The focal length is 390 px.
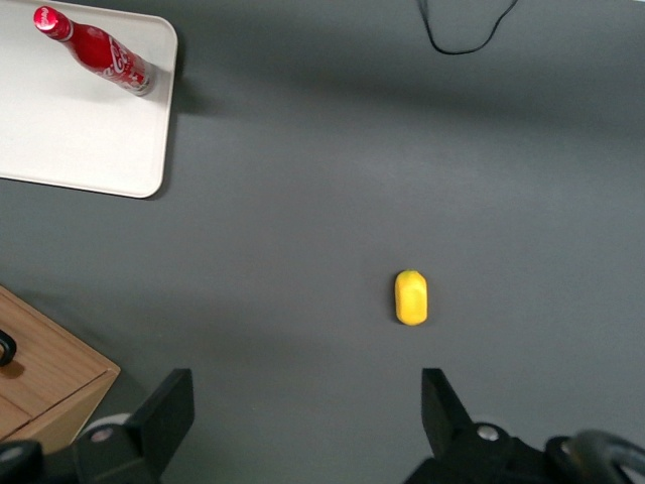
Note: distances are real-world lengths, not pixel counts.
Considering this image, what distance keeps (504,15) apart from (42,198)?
0.748m

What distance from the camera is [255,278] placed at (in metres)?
0.599

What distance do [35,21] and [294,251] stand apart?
1.313ft

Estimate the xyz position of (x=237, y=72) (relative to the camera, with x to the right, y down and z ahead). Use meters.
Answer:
(-0.134, -0.254, 0.575)

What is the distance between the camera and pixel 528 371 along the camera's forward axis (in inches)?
23.72

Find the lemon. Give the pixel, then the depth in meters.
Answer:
(411, 296), 0.551 meters

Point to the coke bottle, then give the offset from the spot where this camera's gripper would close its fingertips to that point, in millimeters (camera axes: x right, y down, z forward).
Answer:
(96, 51), offset (-255, -272, 286)

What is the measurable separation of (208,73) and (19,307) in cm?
45.8

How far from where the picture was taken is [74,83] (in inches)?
22.94

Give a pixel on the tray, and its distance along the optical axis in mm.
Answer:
(71, 132), 588 mm

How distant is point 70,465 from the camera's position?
0.090m

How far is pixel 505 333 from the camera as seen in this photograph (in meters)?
0.598

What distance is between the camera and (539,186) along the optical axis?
1.901 ft

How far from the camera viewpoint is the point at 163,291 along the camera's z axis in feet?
1.981

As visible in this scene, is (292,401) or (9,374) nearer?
(9,374)

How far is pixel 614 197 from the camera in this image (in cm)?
57.9

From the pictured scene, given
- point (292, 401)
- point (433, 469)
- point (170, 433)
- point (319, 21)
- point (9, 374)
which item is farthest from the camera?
point (292, 401)

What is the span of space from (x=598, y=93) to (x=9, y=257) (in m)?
0.933

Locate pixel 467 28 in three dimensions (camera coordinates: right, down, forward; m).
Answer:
(0.204, -0.313, 0.563)
